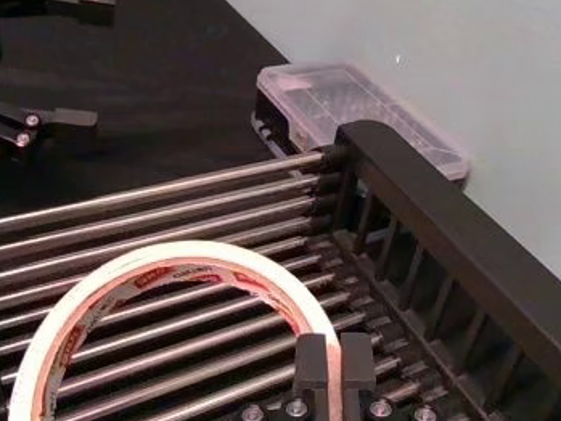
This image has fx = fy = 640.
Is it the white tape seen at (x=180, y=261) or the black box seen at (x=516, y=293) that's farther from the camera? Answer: The black box
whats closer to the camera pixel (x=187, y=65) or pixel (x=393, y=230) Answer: Pixel (x=393, y=230)
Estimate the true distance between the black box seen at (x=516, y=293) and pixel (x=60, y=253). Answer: Roughly 0.216 m
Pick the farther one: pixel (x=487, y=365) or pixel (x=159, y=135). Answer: Pixel (x=159, y=135)
